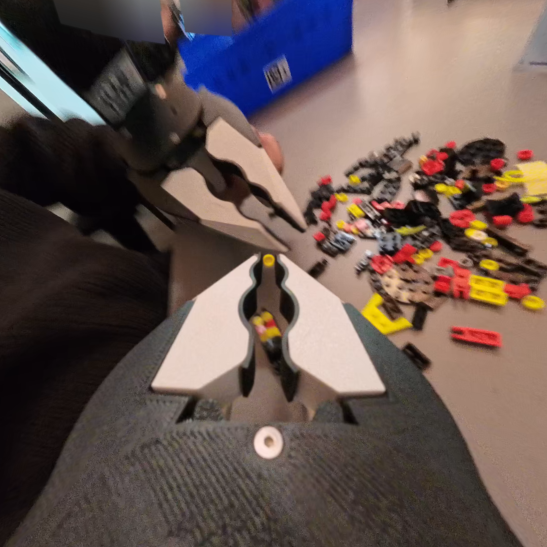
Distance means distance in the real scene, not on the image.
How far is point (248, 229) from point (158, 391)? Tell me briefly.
About 4.5 inches, straight-line.
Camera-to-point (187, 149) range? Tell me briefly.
Roughly 7.2 inches from the viewpoint.
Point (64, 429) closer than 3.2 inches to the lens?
nope
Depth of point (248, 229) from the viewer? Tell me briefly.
I'd say 6.3 inches.
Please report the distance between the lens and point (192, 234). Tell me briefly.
Maybe 12.6 inches.
